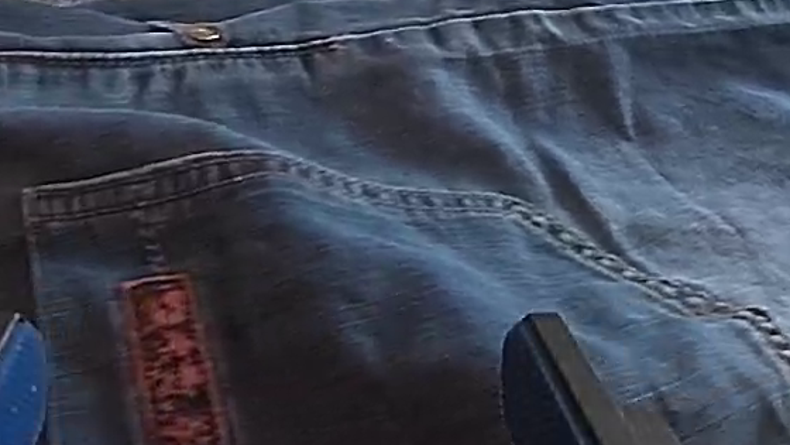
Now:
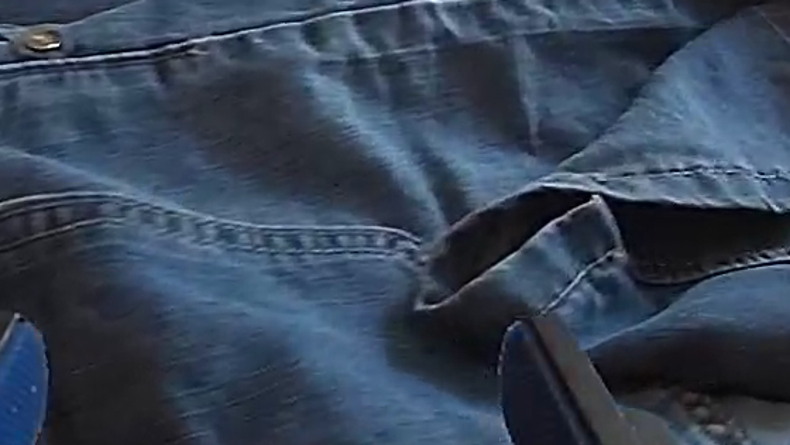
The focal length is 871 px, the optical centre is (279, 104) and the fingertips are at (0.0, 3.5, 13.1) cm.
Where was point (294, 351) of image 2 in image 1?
[431, 276]
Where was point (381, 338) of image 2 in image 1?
[503, 274]
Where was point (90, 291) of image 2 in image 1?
[259, 228]
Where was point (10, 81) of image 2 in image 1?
[178, 64]
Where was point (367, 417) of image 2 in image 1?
[493, 329]
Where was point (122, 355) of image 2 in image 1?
[287, 278]
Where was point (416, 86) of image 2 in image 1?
[527, 81]
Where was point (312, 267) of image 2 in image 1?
[443, 220]
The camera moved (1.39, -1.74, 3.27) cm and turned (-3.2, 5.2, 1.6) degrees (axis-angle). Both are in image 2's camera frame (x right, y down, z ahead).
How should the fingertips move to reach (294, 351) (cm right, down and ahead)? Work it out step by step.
Match in image 1: (431, 276)
Lens distortion: small
Corrected for the turn = (431, 276) rotated by (3.2, -5.2, -1.6) degrees = (354, 221)
Shift in y = 221 - 351 = -130 px
Pixels from centre = 221 - 104 = 117 px
Depth = (focal length * move down - pixels from centre * move ahead) / shift = (871 * (-1.74) - 117 * 3.27) / (-130) = (-1515.54 - 382.59) / (-130) = -1898.13 / (-130) = 14.6 cm
Right of the camera = (x - centre x) * depth / focal length = (294 - 279) * 14.6 / 871 = 0.3 cm
Down from the camera = (y - centre y) * depth / focal length = (351 - 104) * 14.6 / 871 = 4.1 cm
Offset = (right, down, depth) - fingertips = (0.3, 4.1, 14.6) - (0.0, 3.5, 13.1) = (0.3, 0.6, 1.5) cm
If I closed now, would that point be between the fingertips? maybe
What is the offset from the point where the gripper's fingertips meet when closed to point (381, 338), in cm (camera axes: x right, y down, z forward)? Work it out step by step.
Match in image 1: (503, 274)
Lens distortion: small
Corrected for the turn = (503, 274) rotated by (3.2, -5.2, -1.6) degrees = (423, 216)
Shift in y = 216 - 338 = -122 px
Pixels from centre = 216 - 104 = 112 px
Depth = (focal length * move down - pixels from centre * move ahead) / shift = (871 * (-1.74) - 112 * 3.27) / (-122) = (-1515.54 - 366.24) / (-122) = -1881.78 / (-122) = 15.4 cm
Right of the camera ~ 1.9 cm
Down from the camera ~ 4.3 cm
Offset = (right, down, depth) - fingertips = (1.9, 4.3, 15.4) - (0.0, 3.5, 13.1) = (1.9, 0.8, 2.3) cm
If I closed now, would that point be between the fingertips? no
